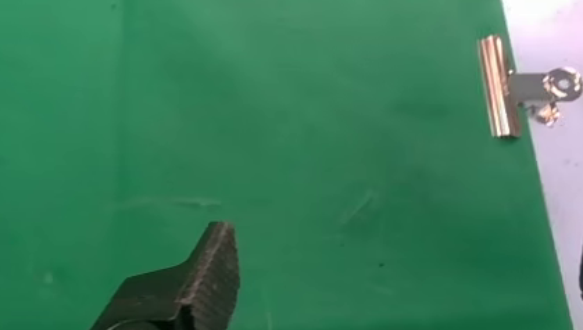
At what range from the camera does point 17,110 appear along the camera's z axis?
0.339 meters

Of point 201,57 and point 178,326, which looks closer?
point 178,326

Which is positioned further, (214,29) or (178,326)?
(214,29)

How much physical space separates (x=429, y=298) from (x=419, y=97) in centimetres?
12.2

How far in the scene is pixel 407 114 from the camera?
0.355m

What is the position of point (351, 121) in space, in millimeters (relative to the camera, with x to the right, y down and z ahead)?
(36, -25, 350)

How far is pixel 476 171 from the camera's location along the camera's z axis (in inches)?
13.50

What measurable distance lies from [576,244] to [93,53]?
293 mm

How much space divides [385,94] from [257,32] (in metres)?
0.084

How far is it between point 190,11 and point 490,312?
0.242 metres

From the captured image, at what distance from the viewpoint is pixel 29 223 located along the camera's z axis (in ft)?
1.031

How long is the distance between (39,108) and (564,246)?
0.296m

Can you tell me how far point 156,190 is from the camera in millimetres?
325

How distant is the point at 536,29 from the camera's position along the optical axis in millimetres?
393

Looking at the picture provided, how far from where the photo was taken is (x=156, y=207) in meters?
0.322

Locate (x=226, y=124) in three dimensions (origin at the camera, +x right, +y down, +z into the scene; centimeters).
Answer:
(-3.4, -2.2, 34.3)

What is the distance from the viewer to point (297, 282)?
310 mm

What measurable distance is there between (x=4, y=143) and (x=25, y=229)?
0.048 metres

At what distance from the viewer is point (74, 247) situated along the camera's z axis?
0.311m

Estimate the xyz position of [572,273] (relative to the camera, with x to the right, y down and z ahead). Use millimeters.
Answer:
(159, 61, 321)
